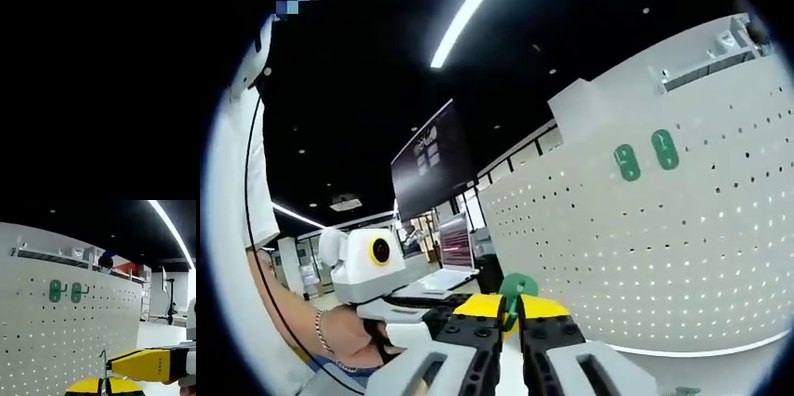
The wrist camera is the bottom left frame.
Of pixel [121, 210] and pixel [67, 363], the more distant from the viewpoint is pixel [121, 210].
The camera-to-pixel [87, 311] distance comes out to 13 inches.
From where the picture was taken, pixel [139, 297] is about 19 inches away.
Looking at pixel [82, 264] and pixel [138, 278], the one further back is pixel [138, 278].
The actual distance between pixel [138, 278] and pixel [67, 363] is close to 161 inches.
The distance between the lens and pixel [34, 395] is 9 inches.
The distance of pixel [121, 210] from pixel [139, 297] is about 102 inches.
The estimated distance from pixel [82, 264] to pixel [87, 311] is 105 inches.
